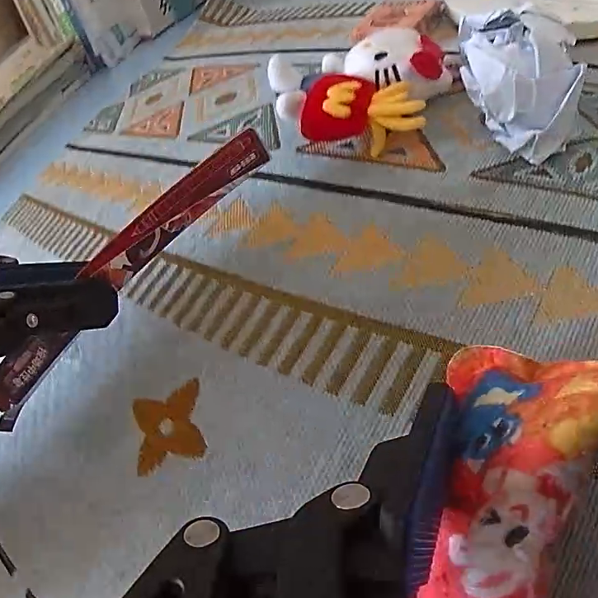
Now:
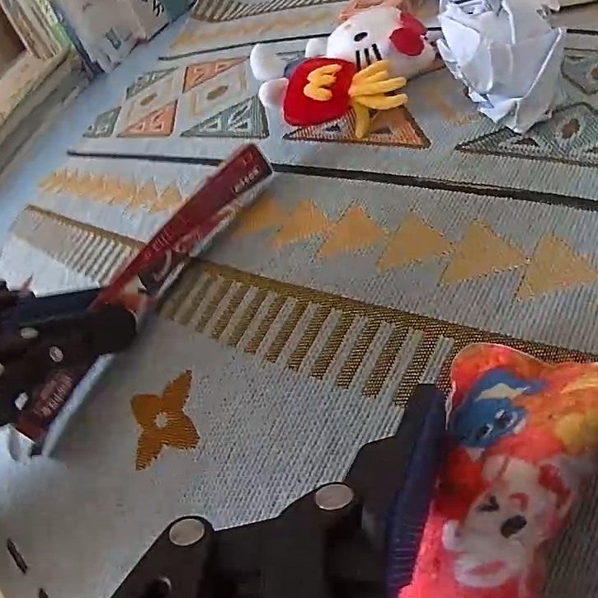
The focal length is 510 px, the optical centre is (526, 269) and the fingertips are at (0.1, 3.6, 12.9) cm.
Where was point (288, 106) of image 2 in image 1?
[305, 120]
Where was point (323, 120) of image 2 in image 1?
[339, 136]
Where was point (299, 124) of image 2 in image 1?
[314, 138]
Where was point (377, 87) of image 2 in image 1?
[396, 109]
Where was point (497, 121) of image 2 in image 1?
[514, 151]
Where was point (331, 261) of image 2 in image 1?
[347, 279]
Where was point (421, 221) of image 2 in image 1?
[438, 244]
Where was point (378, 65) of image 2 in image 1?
[397, 86]
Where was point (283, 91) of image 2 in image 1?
[301, 105]
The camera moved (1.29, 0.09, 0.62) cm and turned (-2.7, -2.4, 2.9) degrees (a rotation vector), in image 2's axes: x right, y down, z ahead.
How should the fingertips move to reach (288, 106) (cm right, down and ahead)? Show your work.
Match in image 1: (305, 120)
Lens distortion: too large to triangulate
Depth by eye ≈ 20.5 cm
Right of the camera ≈ -10.8 cm
Down from the camera ≈ -7.4 cm
From the fingertips = (right, down, depth) - fingertips = (-10.8, -7.4, 20.5) - (0.1, 3.6, 12.9) = (-10.9, -11.0, 7.6) cm
Between the fingers? no
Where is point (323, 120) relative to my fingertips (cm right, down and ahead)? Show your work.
Match in image 1: (339, 136)
Lens distortion: too large to triangulate
Depth by eye ≈ 20.7 cm
Right of the camera ≈ -9.0 cm
Down from the camera ≈ -6.6 cm
From the fingertips = (right, down, depth) - fingertips = (-9.0, -6.6, 20.7) - (0.1, 3.6, 12.9) = (-9.1, -10.2, 7.8) cm
Between the fingers? no
